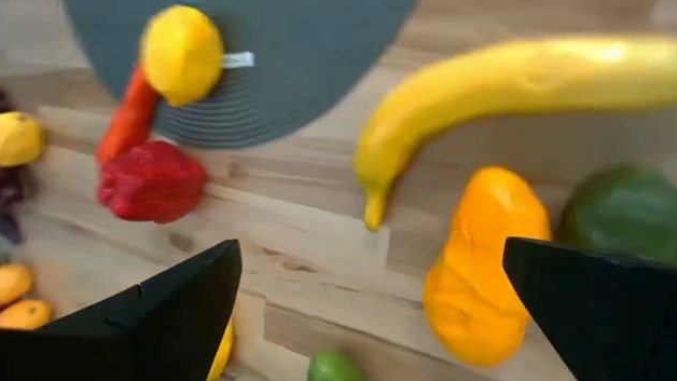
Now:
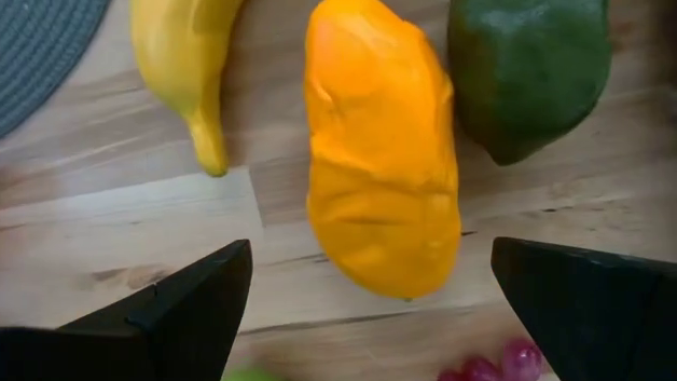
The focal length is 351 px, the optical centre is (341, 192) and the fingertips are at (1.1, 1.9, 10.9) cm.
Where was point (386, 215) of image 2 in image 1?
[476, 315]
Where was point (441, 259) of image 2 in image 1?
[499, 355]
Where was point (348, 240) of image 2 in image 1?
[445, 315]
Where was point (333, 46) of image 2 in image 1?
[482, 207]
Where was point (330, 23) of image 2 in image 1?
[486, 189]
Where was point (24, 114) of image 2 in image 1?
[263, 140]
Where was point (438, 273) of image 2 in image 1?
[494, 361]
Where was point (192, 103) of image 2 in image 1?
[377, 188]
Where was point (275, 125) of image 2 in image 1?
[419, 211]
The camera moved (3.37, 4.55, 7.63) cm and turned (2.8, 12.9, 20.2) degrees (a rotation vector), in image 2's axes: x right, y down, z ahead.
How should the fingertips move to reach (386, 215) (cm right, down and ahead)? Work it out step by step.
In image 1: (476, 315)
Lens distortion: small
Without the rotation = (476, 315) rotated by (-2.8, -12.9, -20.2) degrees = (428, 287)
Parallax in y = 287 - 215 = 72 px
Pixels from centre = 287 - 192 = 95 px
Depth = (focal length × move down - pixels from centre × move ahead) / parallax = (351 × 4.55 - 95 × 7.63) / 72 = (1597.05 - 724.85) / 72 = 872.2 / 72 = 12.1 cm
Right of the camera = (x - centre x) × depth / focal length = (386 - 341) × 12.1 / 351 = 1.6 cm
Down from the camera = (y - centre y) × depth / focal length = (215 - 192) × 12.1 / 351 = 0.8 cm
Offset = (right, down, depth) - fingertips = (1.6, 0.8, 12.1) - (1.1, 1.9, 10.9) = (0.5, -1.1, 1.2) cm
Between the fingers? no
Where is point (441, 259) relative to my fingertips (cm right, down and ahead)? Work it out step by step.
In image 1: (499, 355)
Lens distortion: small
Without the rotation = (499, 355) rotated by (-2.8, -12.9, -20.2) degrees = (460, 313)
Parallax in y = 313 - 259 = 54 px
Pixels from centre = 313 - 192 = 121 px
Depth = (focal length × move down - pixels from centre × move ahead) / parallax = (351 × 4.55 - 121 × 7.63) / 54 = (1597.05 - 923.23) / 54 = 673.82 / 54 = 12.5 cm
Right of the camera = (x - centre x) × depth / focal length = (441 - 341) × 12.5 / 351 = 3.6 cm
Down from the camera = (y - centre y) × depth / focal length = (259 - 192) × 12.5 / 351 = 2.4 cm
Offset = (right, down, depth) - fingertips = (3.6, 2.4, 12.5) - (1.1, 1.9, 10.9) = (2.5, 0.5, 1.6) cm
Between the fingers? maybe
